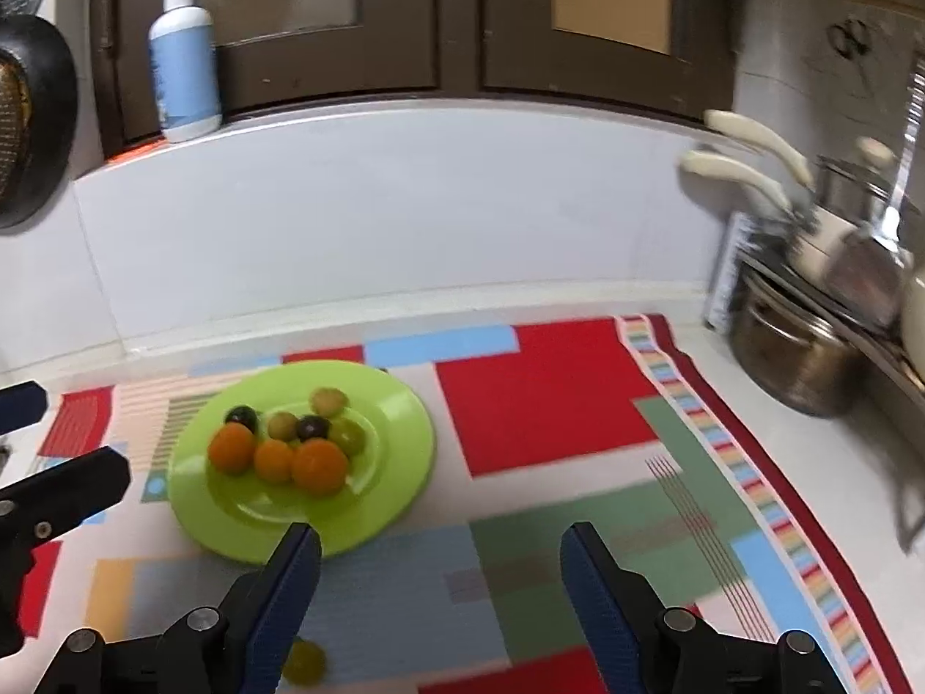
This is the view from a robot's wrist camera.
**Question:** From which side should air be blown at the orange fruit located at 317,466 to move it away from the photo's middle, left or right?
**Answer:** right

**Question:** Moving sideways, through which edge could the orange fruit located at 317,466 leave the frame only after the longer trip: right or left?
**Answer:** right

